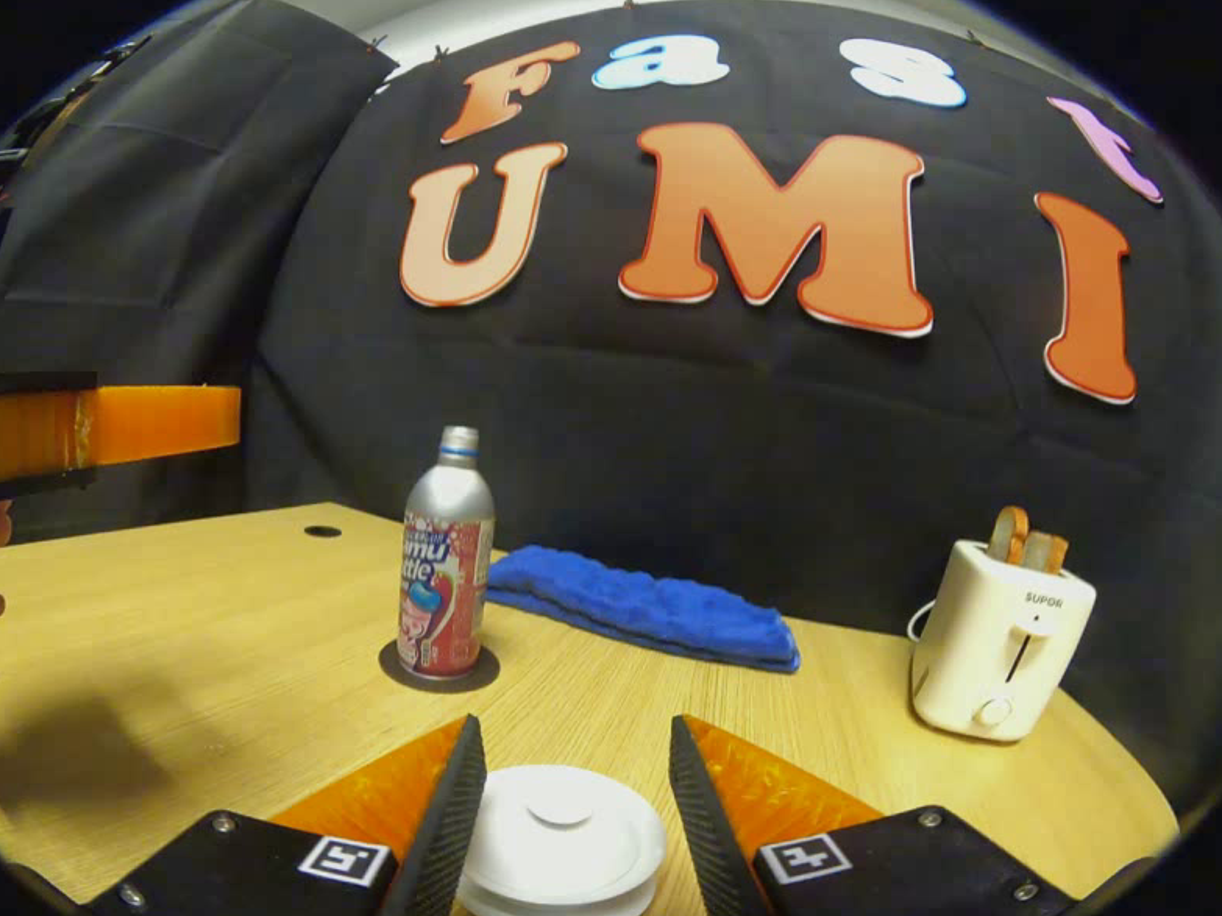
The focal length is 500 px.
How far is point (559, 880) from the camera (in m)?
0.120
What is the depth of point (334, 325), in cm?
80.2
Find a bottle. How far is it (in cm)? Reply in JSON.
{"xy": [444, 568], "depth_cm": 32.9}
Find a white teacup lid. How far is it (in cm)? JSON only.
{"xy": [561, 848], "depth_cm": 13.2}
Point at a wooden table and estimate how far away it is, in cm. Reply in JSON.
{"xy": [194, 668], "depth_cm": 27.4}
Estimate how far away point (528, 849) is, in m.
0.130
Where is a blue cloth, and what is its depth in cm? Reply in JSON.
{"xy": [646, 607], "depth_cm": 50.9}
